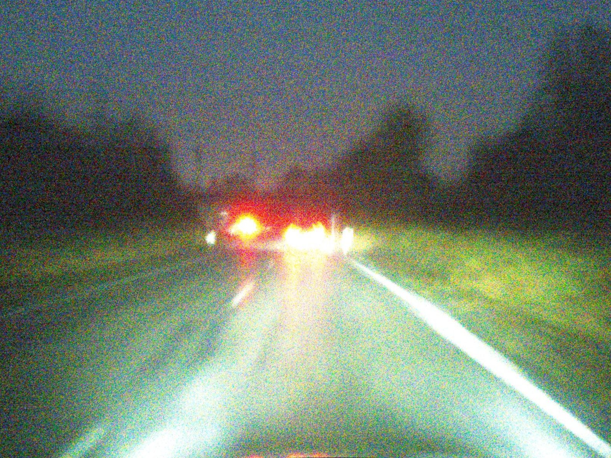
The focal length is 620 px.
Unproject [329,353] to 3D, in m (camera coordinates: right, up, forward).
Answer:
(0.29, -1.43, 7.39)

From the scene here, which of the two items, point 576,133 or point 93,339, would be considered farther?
point 576,133

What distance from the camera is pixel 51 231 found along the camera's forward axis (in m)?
25.3

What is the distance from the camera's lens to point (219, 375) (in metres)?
6.43

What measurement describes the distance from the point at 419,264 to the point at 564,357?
21.6 meters

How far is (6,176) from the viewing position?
2311cm

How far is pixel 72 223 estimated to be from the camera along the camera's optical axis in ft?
93.0

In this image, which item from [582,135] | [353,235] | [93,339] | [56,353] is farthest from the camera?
[353,235]

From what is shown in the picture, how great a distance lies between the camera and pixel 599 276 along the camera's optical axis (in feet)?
46.5

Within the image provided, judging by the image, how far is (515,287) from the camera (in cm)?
1717

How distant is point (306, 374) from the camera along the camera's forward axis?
638 centimetres

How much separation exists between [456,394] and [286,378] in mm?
1708

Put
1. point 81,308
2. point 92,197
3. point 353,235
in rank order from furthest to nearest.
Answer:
1. point 353,235
2. point 92,197
3. point 81,308

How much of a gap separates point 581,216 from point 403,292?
7.35 meters

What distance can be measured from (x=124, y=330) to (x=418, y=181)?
130 ft

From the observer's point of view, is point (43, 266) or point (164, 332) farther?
point (43, 266)

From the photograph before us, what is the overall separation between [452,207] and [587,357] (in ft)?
86.4

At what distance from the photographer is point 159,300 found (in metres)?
12.7

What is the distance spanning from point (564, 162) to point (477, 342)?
43.7 feet

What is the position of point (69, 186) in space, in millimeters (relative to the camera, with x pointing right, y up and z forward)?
(-10684, 1841, 28492)

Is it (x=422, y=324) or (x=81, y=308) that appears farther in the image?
(x=81, y=308)

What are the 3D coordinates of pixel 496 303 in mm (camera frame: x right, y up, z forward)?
(4157, -1550, 13236)

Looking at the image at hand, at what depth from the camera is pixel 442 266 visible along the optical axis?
83.3 feet
